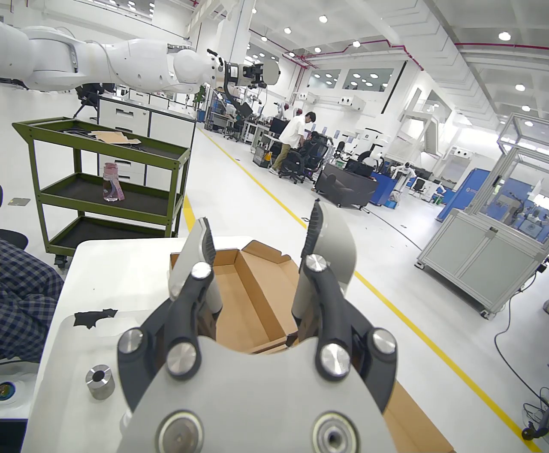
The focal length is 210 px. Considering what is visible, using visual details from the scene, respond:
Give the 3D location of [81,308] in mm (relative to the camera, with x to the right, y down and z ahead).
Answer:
(-428, 206, 436)

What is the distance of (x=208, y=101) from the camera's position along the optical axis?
5.713 meters

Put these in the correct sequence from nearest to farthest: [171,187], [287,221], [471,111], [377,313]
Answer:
[171,187] → [377,313] → [287,221] → [471,111]

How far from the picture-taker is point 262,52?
6.376 metres

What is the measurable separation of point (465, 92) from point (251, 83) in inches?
192.90

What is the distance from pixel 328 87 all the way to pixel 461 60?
401.0 cm

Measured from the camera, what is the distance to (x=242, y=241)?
83.2cm

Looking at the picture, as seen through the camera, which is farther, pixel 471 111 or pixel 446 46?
pixel 471 111

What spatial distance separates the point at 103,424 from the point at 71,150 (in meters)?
3.166

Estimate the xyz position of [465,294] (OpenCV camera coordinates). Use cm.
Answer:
(222.5, 88.0, 219.6)

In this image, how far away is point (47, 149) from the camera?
7.047 ft

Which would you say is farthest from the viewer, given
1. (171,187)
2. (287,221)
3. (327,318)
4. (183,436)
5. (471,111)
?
(471,111)

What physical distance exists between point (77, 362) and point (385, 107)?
20.625ft

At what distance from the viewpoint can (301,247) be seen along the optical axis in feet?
6.710

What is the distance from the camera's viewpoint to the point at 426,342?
1416mm

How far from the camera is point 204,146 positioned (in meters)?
4.443

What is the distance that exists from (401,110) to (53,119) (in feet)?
18.950

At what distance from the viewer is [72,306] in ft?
1.415

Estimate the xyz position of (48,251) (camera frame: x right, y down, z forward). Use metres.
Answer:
(-1.151, 0.174, 0.984)

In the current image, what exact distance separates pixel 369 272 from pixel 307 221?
0.955m

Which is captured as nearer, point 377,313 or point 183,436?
point 183,436

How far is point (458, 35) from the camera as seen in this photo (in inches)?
105.26

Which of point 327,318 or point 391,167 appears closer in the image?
point 327,318
